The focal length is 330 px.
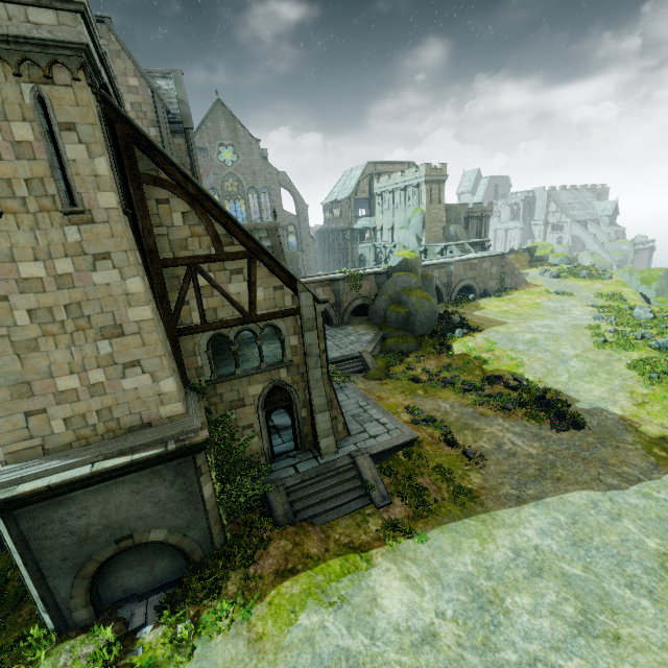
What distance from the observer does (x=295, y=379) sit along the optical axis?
46.6 ft

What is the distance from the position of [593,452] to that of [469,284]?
92.3 ft

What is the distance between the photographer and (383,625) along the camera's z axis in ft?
29.6

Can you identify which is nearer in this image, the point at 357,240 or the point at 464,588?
the point at 464,588

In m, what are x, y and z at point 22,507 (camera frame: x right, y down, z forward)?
(-7.85, 4.38, 8.41)

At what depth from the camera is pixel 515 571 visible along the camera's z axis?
10453 millimetres

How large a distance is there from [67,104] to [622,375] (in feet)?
92.5

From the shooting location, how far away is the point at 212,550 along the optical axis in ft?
36.1

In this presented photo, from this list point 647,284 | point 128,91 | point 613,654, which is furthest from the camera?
point 647,284

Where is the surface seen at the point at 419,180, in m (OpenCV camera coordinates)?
(12.23, -22.12, 48.00)

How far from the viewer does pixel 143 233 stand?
413 inches

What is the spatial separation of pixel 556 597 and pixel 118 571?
1303cm

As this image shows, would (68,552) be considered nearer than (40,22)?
No

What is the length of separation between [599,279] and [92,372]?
176ft

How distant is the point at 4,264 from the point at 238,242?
616cm

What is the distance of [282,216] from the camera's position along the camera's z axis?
62000 mm

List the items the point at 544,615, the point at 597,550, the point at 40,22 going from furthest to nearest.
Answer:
the point at 597,550, the point at 544,615, the point at 40,22

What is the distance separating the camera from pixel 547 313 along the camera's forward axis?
32062 millimetres

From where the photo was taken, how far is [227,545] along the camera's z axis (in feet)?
36.9

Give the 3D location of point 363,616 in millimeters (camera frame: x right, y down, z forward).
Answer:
(825, 7832, 9266)

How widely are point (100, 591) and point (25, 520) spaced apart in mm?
3517

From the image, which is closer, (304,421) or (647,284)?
(304,421)

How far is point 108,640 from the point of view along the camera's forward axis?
935 centimetres
